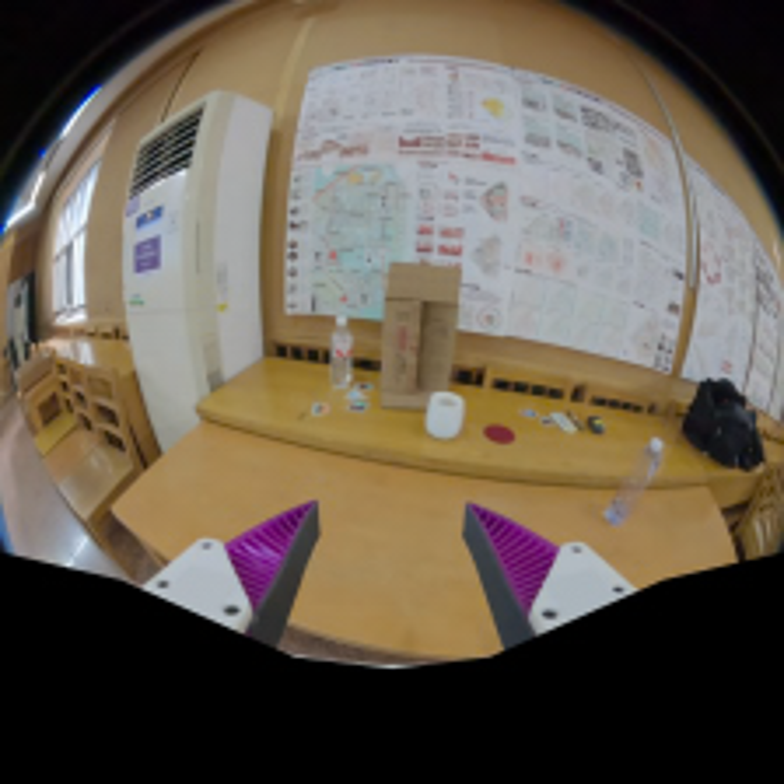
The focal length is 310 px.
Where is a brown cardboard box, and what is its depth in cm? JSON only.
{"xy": [421, 313], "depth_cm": 90.9}
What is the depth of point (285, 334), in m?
1.212
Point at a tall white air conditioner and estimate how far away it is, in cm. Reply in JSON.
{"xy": [190, 239], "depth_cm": 67.1}
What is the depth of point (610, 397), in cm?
101.3
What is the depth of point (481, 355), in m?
1.086
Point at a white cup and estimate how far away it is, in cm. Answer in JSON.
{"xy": [446, 418], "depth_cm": 72.6}
